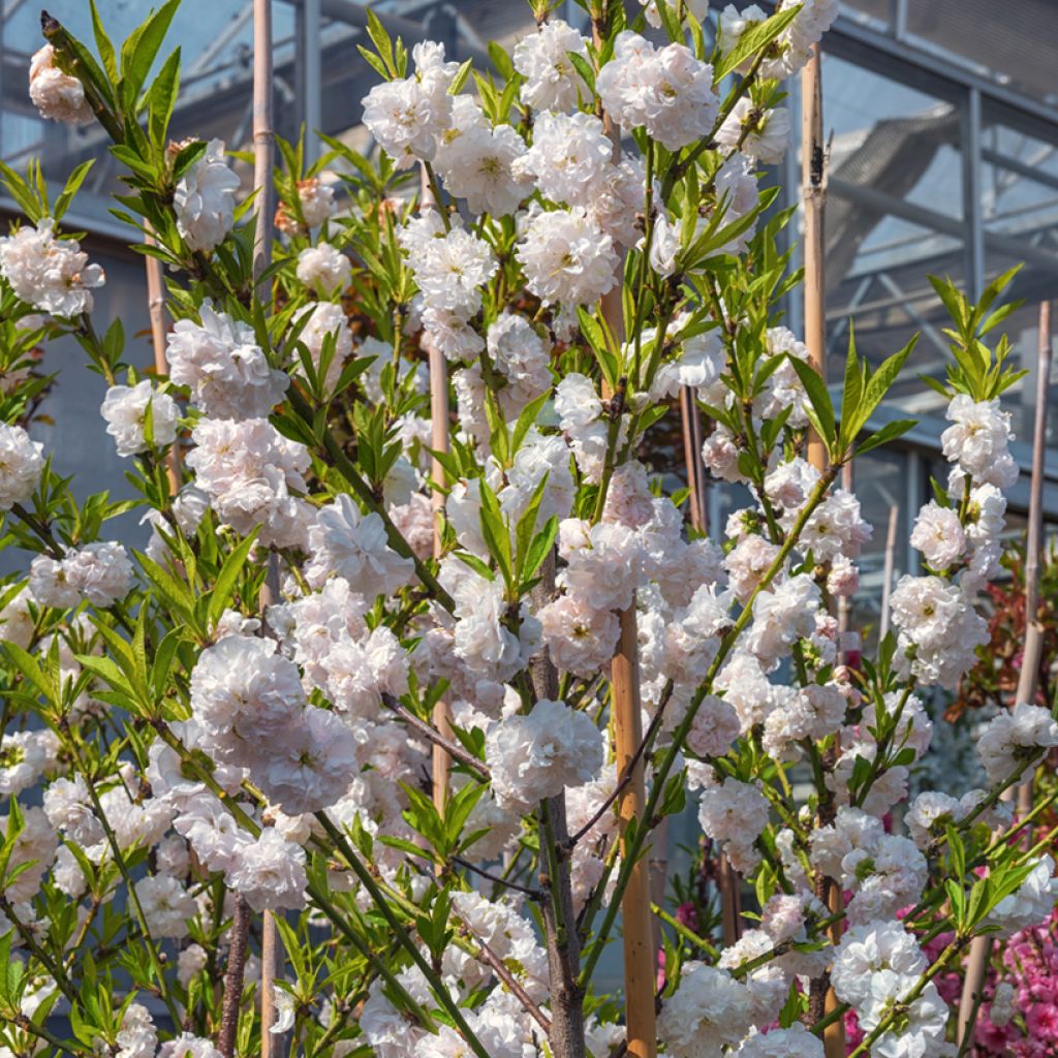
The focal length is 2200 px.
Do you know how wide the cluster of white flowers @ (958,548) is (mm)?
38
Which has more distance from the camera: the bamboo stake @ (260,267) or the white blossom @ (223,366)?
bamboo stake
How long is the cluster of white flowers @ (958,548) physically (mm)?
123
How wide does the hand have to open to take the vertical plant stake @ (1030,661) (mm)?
9
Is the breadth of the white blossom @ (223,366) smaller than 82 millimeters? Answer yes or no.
Yes
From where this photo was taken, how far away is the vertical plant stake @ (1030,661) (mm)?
1178
